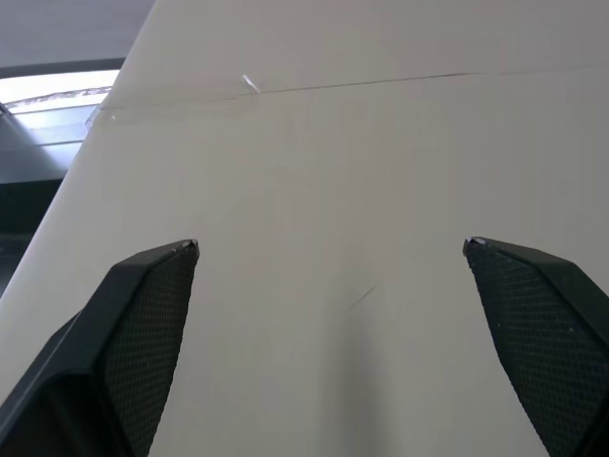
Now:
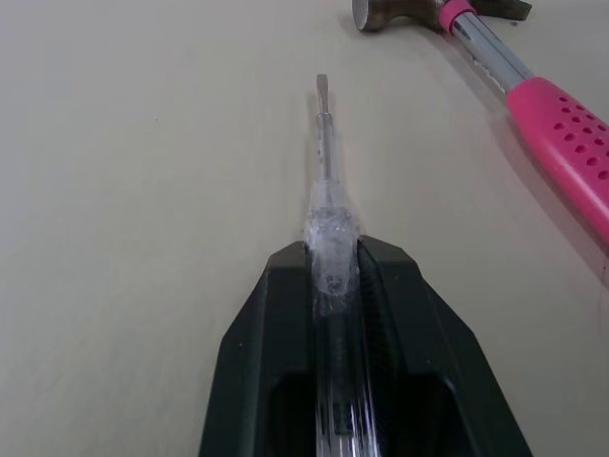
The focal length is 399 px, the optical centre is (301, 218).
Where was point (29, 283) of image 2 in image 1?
[409, 351]
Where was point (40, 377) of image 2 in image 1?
[429, 419]
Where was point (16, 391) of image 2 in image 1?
[417, 423]
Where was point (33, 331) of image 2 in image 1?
[419, 386]
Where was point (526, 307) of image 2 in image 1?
out of view
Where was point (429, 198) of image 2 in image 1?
out of view
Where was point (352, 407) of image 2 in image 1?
out of view
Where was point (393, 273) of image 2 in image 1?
on the gripper
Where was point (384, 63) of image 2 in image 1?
out of view
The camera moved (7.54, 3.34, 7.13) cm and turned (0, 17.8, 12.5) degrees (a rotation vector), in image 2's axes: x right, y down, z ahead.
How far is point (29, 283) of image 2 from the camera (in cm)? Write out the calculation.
In image 1: (409, 351)
Lens distortion: small
With the camera's turn undone = (409, 351) rotated by (0, -17.8, -12.5) degrees = (308, 333)
Shift in x = 308 - 29 = 279 px
Pixels from centre = 308 - 301 = 7 px
Depth = (focal length * move right - pixels from centre * move ahead) / shift = (399 * 7.54 - 7 * 7.13) / 279 = (3008.46 - 49.91) / 279 = 2958.55 / 279 = 10.6 cm
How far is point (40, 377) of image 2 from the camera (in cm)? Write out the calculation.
In image 1: (429, 419)
Lens distortion: small
With the camera's turn undone = (429, 419) rotated by (0, -17.8, -12.5) degrees = (339, 389)
Shift in x = 339 - 40 = 299 px
Pixels from centre = 339 - 301 = 38 px
Depth = (focal length * move right - pixels from centre * move ahead) / shift = (399 * 7.54 - 38 * 7.13) / 299 = (3008.46 - 270.94) / 299 = 2737.52 / 299 = 9.2 cm
